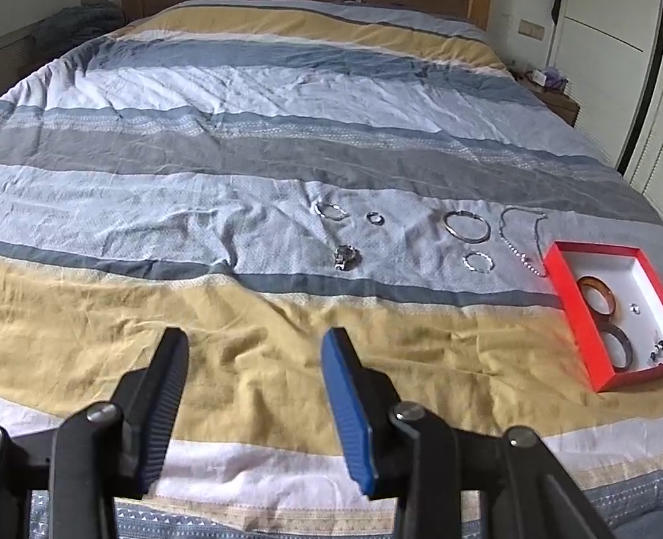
Give the depth of the point at (157, 45) relative to the camera. No need to be exact.
108 cm

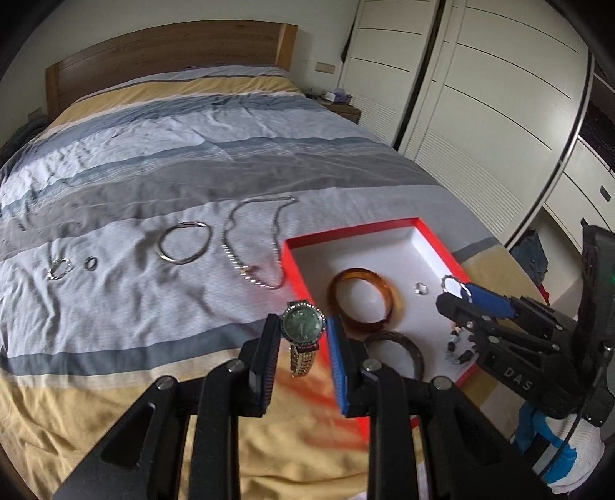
Give the depth of the point at (423, 134) relative to the camera. No need to be exact.
112 cm

